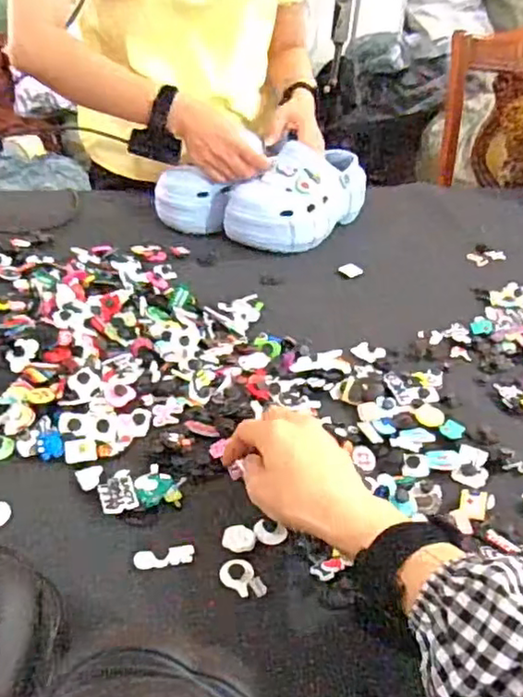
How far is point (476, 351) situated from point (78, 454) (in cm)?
42.9

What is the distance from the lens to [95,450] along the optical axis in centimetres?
51.6

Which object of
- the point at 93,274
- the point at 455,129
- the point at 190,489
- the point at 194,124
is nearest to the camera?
the point at 190,489

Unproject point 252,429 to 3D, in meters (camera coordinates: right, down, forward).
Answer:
(-0.006, 0.060, 0.462)

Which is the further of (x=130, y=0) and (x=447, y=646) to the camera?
(x=130, y=0)

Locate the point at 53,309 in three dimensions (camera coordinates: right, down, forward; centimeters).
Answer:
(-21.3, -3.9, 65.2)

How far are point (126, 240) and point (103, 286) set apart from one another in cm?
25.3

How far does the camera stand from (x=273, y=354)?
0.646m

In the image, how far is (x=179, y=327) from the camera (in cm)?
64.5

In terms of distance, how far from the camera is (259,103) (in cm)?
105.9

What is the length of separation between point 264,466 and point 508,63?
151.0 centimetres

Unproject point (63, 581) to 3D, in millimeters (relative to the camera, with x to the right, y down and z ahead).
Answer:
(-132, 155, 413)

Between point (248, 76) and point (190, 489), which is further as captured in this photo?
point (248, 76)

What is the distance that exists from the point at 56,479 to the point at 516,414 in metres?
0.418

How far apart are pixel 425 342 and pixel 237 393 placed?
23.7 centimetres

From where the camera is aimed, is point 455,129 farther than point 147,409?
Yes

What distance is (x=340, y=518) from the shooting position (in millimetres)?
376

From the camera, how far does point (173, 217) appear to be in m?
0.872

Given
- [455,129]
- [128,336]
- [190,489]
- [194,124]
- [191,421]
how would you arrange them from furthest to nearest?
[455,129] → [194,124] → [128,336] → [191,421] → [190,489]

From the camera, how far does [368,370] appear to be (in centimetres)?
64.7

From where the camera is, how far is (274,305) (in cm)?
73.4

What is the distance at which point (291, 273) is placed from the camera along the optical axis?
31.65 inches

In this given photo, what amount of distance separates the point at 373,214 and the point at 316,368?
46.5cm
